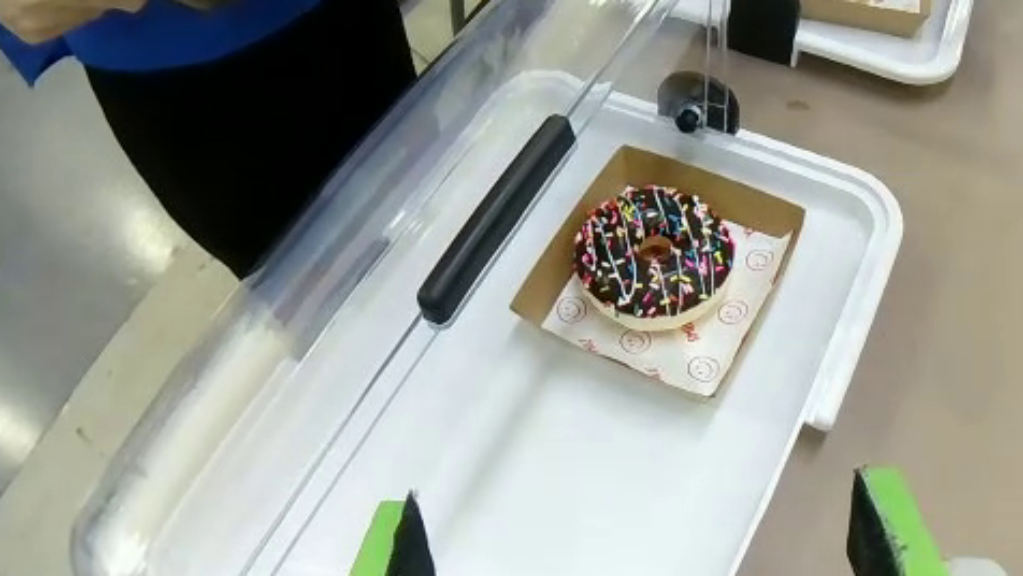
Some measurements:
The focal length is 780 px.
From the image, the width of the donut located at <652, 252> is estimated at 9.2 centimeters.
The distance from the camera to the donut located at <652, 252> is 44.7 centimeters.
